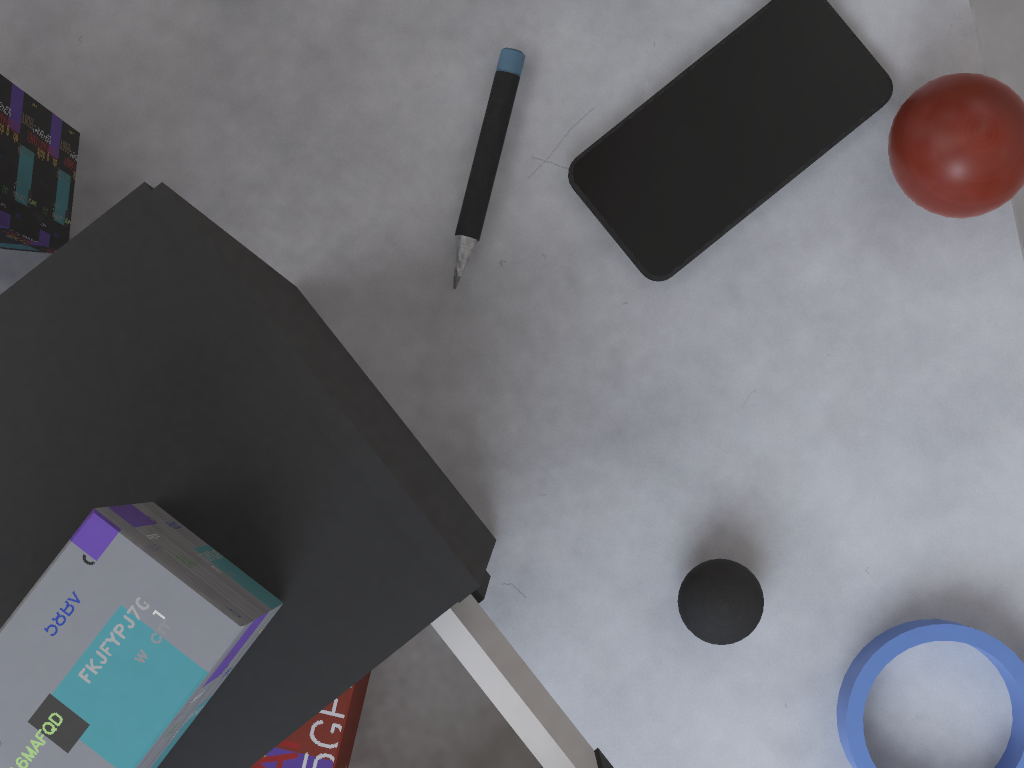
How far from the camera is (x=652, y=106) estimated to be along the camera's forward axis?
2.573 ft

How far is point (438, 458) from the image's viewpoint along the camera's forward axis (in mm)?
785

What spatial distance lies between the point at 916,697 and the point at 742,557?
10.6 cm

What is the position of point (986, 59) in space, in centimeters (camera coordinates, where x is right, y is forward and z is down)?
(48.3, 166.3, -33.0)

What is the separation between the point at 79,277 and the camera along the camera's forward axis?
494mm

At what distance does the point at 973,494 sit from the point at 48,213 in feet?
1.493

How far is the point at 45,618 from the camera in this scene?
1.377 ft

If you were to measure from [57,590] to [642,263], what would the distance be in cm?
41.8

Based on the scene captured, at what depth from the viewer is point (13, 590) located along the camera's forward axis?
48.9cm

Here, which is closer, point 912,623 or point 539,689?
point 539,689

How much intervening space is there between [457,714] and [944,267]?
335mm

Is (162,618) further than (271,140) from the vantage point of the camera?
No

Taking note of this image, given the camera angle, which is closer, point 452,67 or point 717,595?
point 717,595

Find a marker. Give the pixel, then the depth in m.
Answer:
[487, 157], 0.780 m

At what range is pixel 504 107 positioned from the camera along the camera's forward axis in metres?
0.781

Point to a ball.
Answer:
(959, 145)

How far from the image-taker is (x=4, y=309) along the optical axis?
493 millimetres

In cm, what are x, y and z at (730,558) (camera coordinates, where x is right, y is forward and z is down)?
(10.4, 78.2, 8.3)

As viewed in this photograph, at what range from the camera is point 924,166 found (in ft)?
2.414
